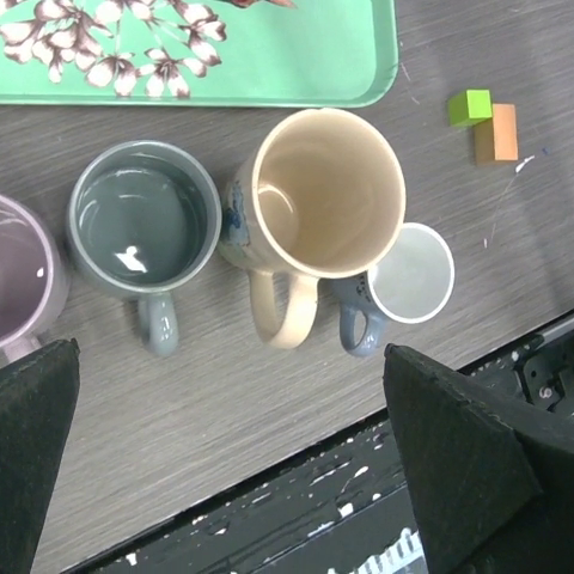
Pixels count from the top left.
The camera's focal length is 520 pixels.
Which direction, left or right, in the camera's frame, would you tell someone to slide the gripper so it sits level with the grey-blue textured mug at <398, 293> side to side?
Right
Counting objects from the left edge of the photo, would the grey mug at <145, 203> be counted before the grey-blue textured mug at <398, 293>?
Yes
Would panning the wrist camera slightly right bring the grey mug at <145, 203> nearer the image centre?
No
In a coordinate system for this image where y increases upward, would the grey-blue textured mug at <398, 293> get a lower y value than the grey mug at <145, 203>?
Yes
